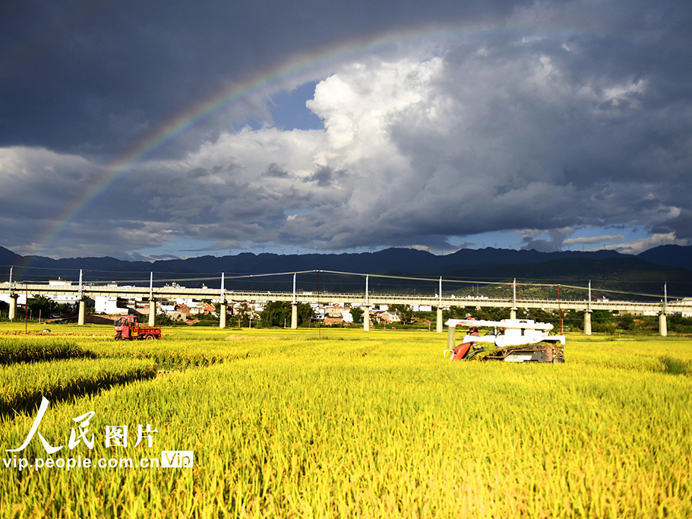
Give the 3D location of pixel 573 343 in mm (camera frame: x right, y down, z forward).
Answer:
(25482, 9478, 46783)

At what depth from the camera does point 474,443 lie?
6422 millimetres

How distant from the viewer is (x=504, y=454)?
235 inches

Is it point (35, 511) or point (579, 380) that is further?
point (579, 380)

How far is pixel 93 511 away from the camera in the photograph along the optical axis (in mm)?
4157

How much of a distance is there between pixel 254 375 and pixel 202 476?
370 inches

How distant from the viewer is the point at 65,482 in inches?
186

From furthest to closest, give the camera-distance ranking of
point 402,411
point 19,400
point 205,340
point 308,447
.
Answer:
point 205,340 → point 19,400 → point 402,411 → point 308,447

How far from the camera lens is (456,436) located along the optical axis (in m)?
6.80

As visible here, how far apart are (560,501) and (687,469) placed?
2570 mm

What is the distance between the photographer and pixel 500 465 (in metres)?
5.66

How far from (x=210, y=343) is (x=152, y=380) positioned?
20.3 metres

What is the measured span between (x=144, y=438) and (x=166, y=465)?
1380mm

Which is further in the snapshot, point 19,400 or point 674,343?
point 674,343

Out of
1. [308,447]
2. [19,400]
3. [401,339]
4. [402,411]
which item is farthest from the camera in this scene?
[401,339]

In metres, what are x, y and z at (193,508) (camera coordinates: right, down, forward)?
(-1.63, 2.67, 4.34)

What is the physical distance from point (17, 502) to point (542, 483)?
20.0ft

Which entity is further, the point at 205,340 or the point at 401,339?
the point at 401,339

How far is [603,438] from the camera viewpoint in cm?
702

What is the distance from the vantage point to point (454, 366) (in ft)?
56.6

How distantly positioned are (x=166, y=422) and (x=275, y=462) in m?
3.03

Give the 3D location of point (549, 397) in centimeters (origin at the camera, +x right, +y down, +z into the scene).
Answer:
(512, 348, 1047)

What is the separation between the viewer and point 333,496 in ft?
15.5
